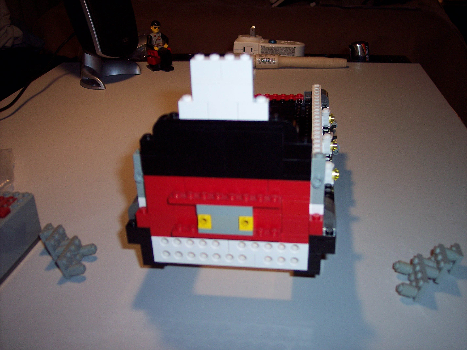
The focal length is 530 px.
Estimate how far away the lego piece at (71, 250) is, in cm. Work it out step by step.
Opposite edges: (45, 225), (94, 253)
True size ≈ 4.0 cm
Size in pixels = √((94 − 45)² + (253 − 225)²) = 56 px
Distance = focal length × true size ÷ size in pixels = 530 × 4.0 ÷ 56 = 37.9 cm
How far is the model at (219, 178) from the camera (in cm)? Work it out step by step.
Opposite edges: (232, 54), (232, 267)
True size ≈ 16.6 cm
Size in pixels = 267 − 54 = 213 px
Distance = focal length × true size ÷ size in pixels = 530 × 16.6 ÷ 213 = 41.3 cm
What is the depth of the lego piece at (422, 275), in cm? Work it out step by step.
Opposite edges: (396, 286), (462, 258)
True size ≈ 4.6 cm
Size in pixels = √((462 − 396)² + (286 − 258)²) = 72 px
Distance = focal length × true size ÷ size in pixels = 530 × 4.6 ÷ 72 = 33.9 cm
